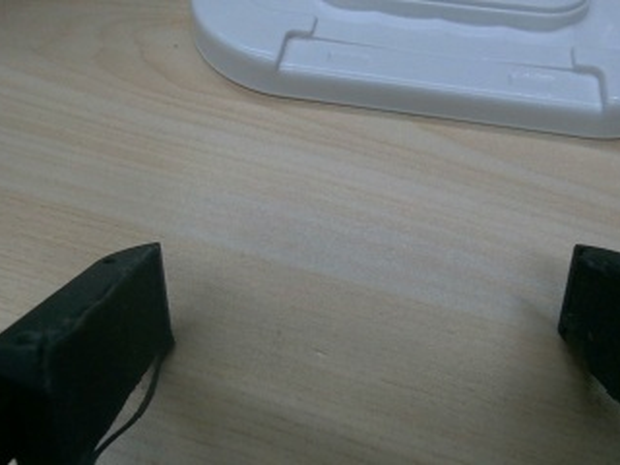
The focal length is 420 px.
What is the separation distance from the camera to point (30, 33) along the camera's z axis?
152 millimetres

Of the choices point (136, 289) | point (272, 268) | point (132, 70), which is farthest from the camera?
point (132, 70)

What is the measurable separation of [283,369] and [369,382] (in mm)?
19

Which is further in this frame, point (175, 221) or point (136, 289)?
point (175, 221)

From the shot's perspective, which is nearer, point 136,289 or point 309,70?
point 136,289

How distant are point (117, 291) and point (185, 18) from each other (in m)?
0.122

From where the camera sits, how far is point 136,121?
0.131 m

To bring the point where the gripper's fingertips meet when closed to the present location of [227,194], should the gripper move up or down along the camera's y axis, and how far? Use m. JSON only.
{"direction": "up", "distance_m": 0.019}

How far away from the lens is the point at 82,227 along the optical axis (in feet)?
0.374

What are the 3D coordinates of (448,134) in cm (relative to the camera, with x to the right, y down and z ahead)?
(4.2, -2.9, 12.5)

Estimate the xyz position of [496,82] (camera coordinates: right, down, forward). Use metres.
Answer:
(0.054, -0.043, 0.119)

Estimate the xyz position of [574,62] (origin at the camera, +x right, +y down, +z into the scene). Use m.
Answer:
(0.078, -0.050, 0.120)

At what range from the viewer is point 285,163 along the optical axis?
4.78 inches

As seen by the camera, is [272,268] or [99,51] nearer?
[272,268]

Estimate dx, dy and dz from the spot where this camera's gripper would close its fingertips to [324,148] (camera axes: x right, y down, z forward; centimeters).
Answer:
(-0.9, -3.3, 1.2)

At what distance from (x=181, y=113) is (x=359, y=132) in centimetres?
5.5

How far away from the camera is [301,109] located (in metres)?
0.131

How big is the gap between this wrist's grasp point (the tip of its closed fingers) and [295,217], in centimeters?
2.1

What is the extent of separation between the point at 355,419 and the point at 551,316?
53mm

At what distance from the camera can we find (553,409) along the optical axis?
0.290 ft

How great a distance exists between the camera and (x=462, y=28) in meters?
0.136

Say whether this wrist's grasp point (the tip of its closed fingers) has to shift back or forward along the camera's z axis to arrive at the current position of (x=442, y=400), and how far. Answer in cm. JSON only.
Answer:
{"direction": "back", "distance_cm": 2.2}

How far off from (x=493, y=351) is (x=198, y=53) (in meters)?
0.129

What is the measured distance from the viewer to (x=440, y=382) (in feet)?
0.301

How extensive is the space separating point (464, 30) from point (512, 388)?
11.0cm

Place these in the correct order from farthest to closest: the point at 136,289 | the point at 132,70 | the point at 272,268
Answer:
the point at 132,70, the point at 272,268, the point at 136,289

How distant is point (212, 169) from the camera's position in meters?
0.121
